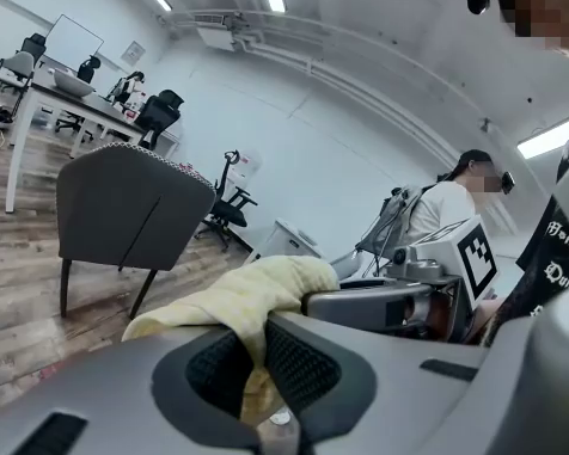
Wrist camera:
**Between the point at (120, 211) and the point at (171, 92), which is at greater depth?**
The point at (171, 92).

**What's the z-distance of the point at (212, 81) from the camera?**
2.78m.

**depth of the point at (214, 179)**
2.72m.

